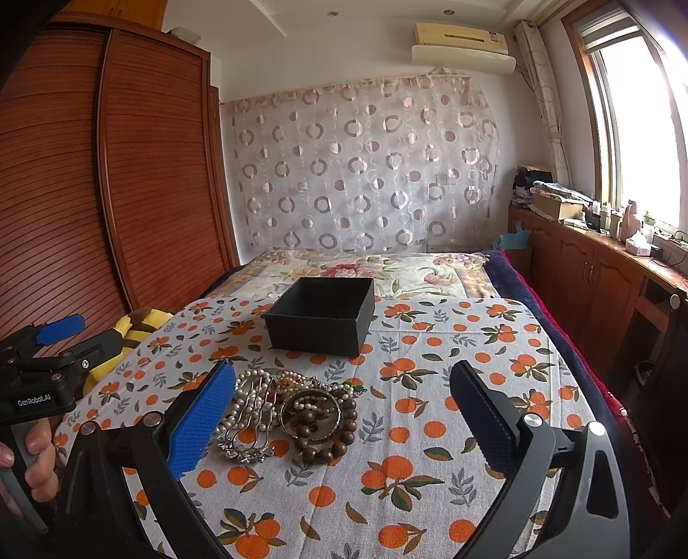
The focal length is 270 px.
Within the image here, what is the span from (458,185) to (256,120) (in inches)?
72.89

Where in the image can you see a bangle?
(310, 413)

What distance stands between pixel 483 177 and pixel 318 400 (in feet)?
7.363

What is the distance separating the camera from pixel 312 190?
215.8 cm

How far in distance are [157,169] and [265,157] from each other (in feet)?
4.568

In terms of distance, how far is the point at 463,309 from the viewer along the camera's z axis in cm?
41.1

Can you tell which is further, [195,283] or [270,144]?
[270,144]

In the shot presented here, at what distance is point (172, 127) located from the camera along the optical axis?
884mm

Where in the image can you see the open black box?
[320,316]

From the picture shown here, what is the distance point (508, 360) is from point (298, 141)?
225.6 centimetres

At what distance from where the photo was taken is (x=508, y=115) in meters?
1.563

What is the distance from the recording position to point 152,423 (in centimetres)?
5.8

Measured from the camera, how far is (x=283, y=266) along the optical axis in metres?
1.457

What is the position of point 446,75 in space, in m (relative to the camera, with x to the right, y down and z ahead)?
(0.865, -1.785, 1.525)

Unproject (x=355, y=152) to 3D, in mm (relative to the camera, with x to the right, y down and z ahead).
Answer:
(107, -1131, 1969)

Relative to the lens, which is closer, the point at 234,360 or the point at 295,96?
the point at 234,360

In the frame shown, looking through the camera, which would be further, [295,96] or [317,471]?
[295,96]

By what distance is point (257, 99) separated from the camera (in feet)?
6.063

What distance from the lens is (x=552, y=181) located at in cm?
148.2
